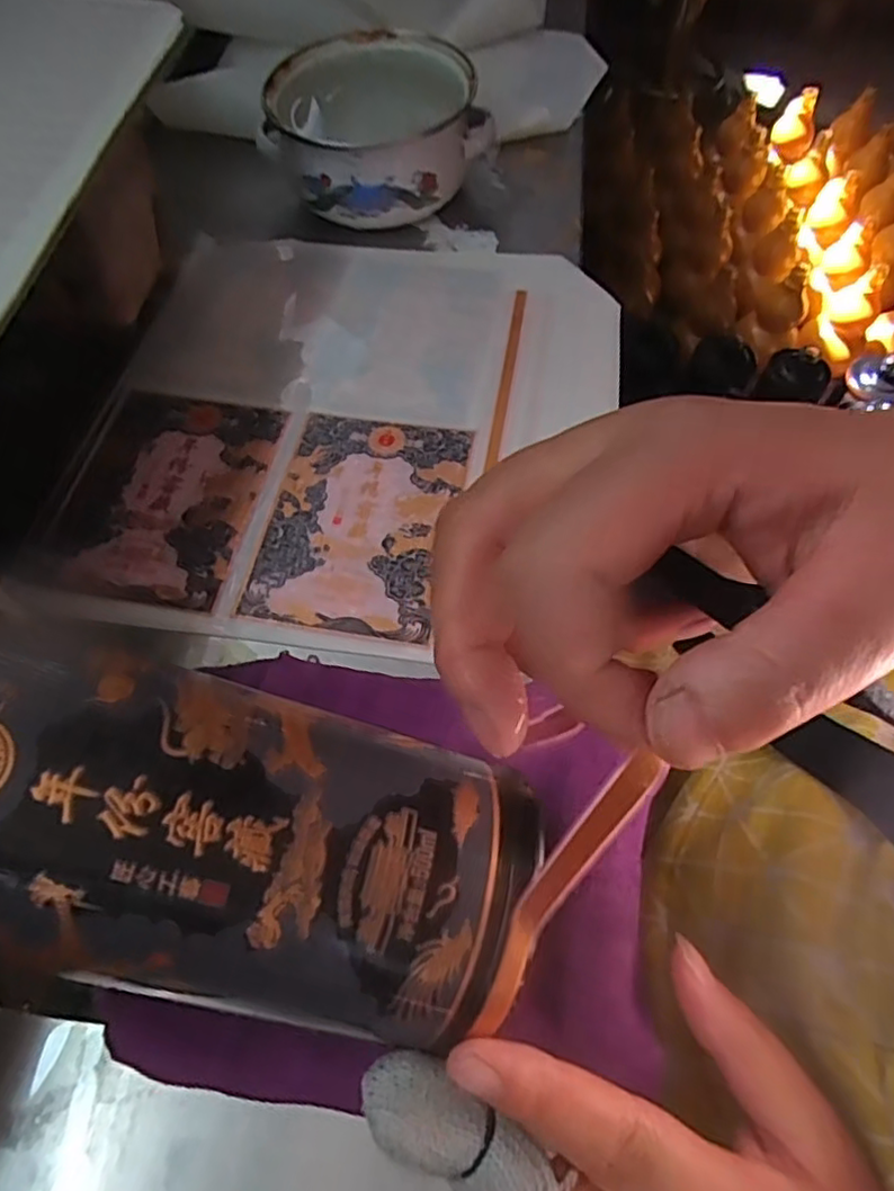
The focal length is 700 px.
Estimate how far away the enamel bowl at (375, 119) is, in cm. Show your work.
Edges: (258, 131), (494, 131)
Physical size: about 16.1 cm
Size in the image = 494 - 258 = 236 px
Distance from the camera = focal length * physical size / size in the image = 700 * 16.1 / 236 = 47.8 cm
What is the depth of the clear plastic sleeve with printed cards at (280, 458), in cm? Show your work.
Edges: (17, 589), (616, 307)
Physical size: about 37.7 cm
Size in the image = sqrt((616 - 17)^2 + (589 - 307)^2) = 662 px
Distance from the camera = focal length * physical size / size in the image = 700 * 37.7 / 662 = 39.9 cm
